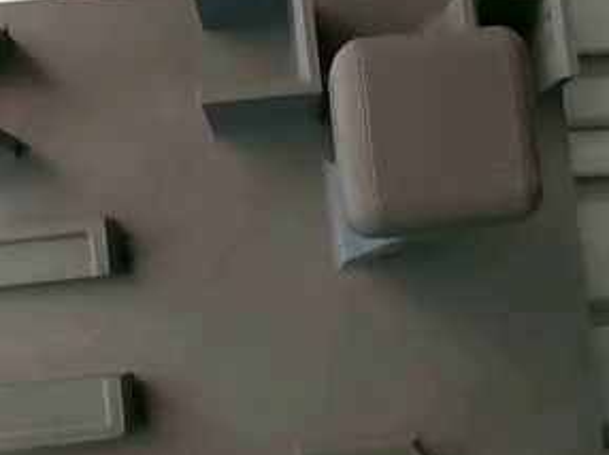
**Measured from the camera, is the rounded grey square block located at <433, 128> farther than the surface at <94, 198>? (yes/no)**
no

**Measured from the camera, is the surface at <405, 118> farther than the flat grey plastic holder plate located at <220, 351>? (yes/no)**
no

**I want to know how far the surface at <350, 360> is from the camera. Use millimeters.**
I'd estimate 258 mm.

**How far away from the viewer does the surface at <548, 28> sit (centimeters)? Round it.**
23 cm.

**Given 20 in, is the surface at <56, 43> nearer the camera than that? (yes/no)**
yes

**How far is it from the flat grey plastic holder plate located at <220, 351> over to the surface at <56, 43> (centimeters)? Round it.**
It's about 11 cm.

